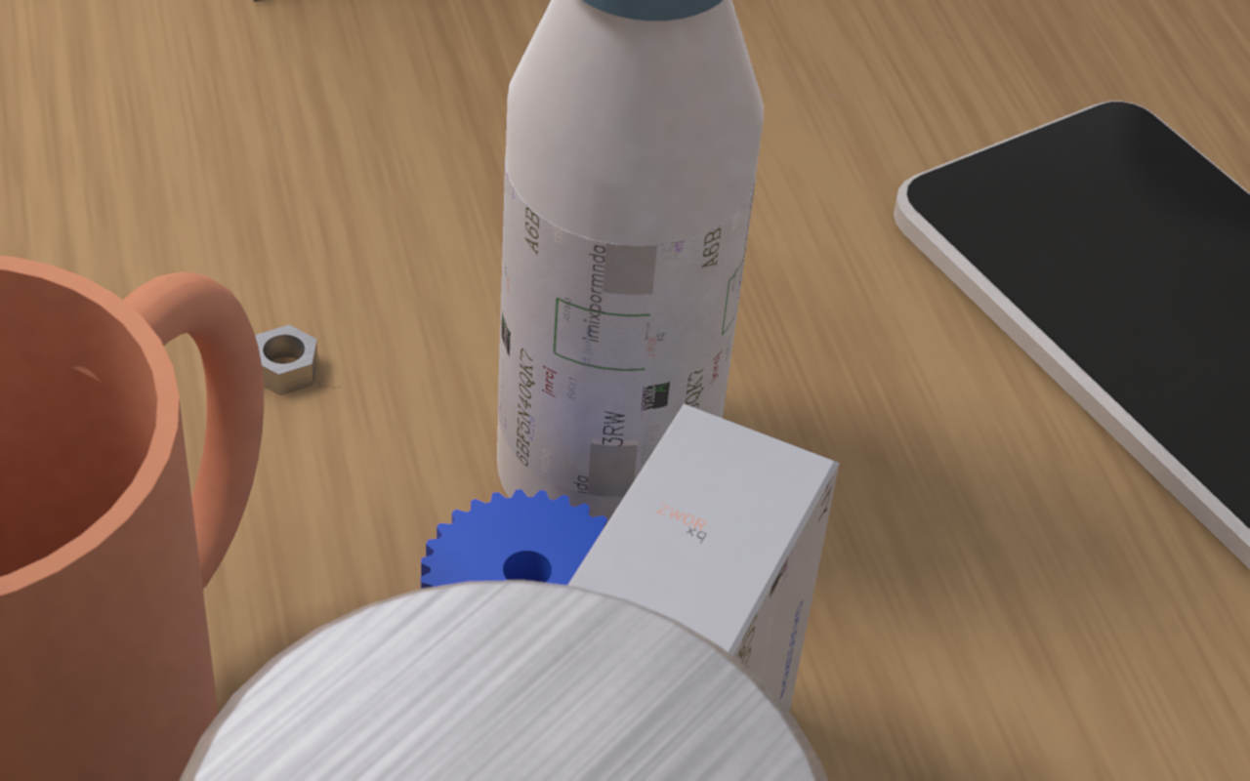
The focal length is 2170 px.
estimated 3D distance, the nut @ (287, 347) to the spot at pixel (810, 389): 112 millimeters
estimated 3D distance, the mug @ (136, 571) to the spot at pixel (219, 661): 112 millimeters
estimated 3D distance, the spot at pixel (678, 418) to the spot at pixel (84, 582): 110 millimeters
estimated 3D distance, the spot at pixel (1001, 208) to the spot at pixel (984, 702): 136 millimeters
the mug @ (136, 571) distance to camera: 299 millimeters
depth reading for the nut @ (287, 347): 462 millimeters
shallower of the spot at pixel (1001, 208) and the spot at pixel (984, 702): the spot at pixel (984, 702)
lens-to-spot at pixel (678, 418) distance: 361 millimeters
